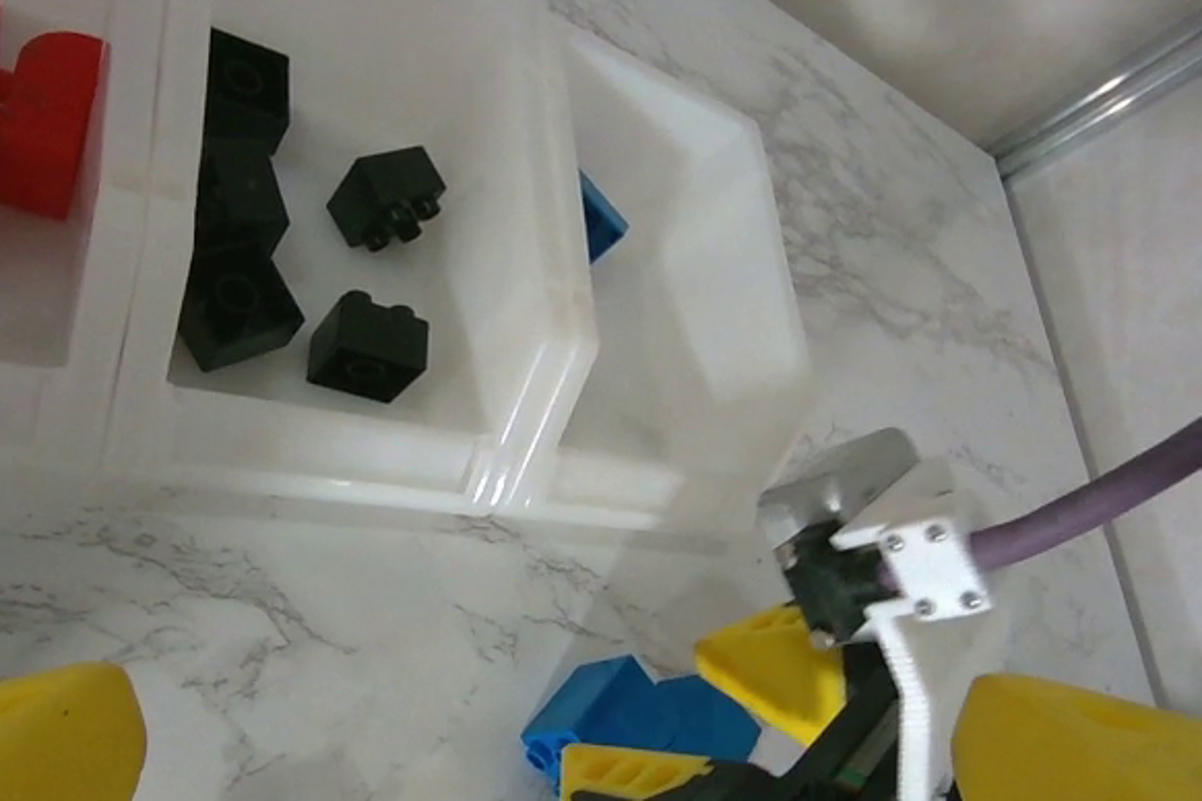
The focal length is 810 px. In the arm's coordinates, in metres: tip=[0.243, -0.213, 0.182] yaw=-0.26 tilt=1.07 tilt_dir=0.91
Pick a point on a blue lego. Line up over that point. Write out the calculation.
Blue lego: pixel (608, 705)
Where the gripper would land: (192, 768)
Offset right in the picture ≈ 0.122 m
Offset up in the picture ≈ 0.024 m
Picture right, in the arm's axes = (cos(yaw), sin(yaw)) = (cos(-0.26), sin(-0.26)) = (0.966, -0.257)
Picture up, in the arm's axes = (-sin(yaw), cos(yaw)) = (0.257, 0.966)
Move = offset right · picture right + offset up · picture up = 0.122 · (0.966, -0.257) + 0.024 · (0.257, 0.966) = (0.124, -0.008) m
Target = tip + move = (0.243, -0.213) + (0.124, -0.008) = (0.367, -0.221) m
Distance to move = √(0.124² + (-0.008)²) = 0.124 m
Lined up to begin with (within 0.02 m)? 0.124 ≥ 0.02, so no
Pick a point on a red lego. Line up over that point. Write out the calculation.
Red lego: pixel (34, 120)
Where the gripper would land: (192, 768)
Offset right in the picture ≈ -0.081 m
Offset up in the picture ≈ 0.166 m
Picture right, in the arm's axes = (cos(yaw), sin(yaw)) = (cos(-0.26), sin(-0.26)) = (0.966, -0.257)
Picture up, in the arm's axes = (-sin(yaw), cos(yaw)) = (0.257, 0.966)
Move = offset right · picture right + offset up · picture up = -0.081 · (0.966, -0.257) + 0.166 · (0.257, 0.966) = (-0.036, 0.181) m
Target = tip + move = (0.243, -0.213) + (-0.036, 0.181) = (0.207, -0.032) m
Distance to move = √((-0.036)² + 0.181²) = 0.185 m
Lined up to begin with (within 0.02 m)? 0.185 ≥ 0.02, so no
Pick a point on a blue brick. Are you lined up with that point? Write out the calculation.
Blue brick: pixel (717, 729)
Where the gripper would land: (192, 768)
Offset right in the picture ≈ 0.173 m
Offset up in the picture ≈ 0.019 m
Picture right, in the arm's axes = (cos(yaw), sin(yaw)) = (cos(-0.26), sin(-0.26)) = (0.966, -0.257)
Picture up, in the arm's axes = (-sin(yaw), cos(yaw)) = (0.257, 0.966)
Move = offset right · picture right + offset up · picture up = 0.173 · (0.966, -0.257) + 0.019 · (0.257, 0.966) = (0.172, -0.026) m
Target = tip + move = (0.243, -0.213) + (0.172, -0.026) = (0.415, -0.239) m
Distance to move = √(0.172² + (-0.026)²) = 0.174 m
Lined up (within 0.02 m)? 0.174 ≥ 0.02, so no
